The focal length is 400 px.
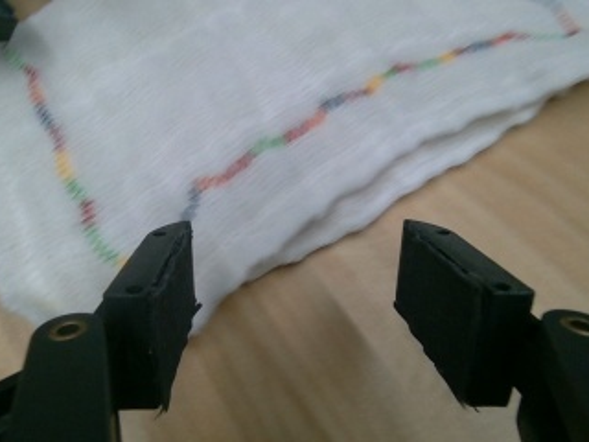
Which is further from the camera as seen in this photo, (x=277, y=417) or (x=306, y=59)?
(x=306, y=59)

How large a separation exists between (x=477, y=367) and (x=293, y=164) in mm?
95

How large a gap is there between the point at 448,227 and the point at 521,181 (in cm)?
3.8

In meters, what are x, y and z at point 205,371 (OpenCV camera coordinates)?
(-0.026, 0.043, 0.113)

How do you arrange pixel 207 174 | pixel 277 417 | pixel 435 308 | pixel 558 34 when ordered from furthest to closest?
pixel 558 34 → pixel 207 174 → pixel 277 417 → pixel 435 308

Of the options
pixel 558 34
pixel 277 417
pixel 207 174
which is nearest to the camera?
pixel 277 417

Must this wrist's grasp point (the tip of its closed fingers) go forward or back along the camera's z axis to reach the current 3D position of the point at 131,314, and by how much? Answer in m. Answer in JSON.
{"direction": "back", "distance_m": 0.050}

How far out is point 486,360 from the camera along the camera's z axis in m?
0.070

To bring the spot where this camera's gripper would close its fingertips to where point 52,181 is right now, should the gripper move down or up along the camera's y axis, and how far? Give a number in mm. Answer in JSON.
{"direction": "up", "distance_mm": 20}

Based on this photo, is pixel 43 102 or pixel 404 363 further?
pixel 43 102

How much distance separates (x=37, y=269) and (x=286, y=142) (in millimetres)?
95

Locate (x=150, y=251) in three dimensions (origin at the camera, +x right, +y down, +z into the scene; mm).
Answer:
(-29, 6, 79)

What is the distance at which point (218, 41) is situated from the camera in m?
0.172

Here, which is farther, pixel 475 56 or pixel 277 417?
pixel 475 56

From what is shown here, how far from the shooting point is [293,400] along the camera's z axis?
11.3 cm

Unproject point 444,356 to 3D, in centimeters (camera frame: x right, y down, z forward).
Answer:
(2.8, 2.6, 7.8)

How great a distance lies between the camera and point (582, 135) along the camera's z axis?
0.169 metres

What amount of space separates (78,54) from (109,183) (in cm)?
6.7

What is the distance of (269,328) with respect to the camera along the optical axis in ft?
0.396

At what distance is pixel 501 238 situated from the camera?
0.472ft

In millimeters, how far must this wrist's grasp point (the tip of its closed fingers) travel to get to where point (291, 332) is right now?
28

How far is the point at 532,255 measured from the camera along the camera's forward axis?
14.2 cm

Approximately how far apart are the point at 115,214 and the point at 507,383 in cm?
11.8

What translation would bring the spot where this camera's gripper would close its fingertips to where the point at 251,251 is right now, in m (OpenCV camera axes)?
(-0.014, 0.004, 0.018)

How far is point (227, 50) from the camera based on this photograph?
17.0 cm

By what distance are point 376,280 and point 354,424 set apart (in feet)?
0.141

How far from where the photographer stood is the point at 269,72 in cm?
16.6
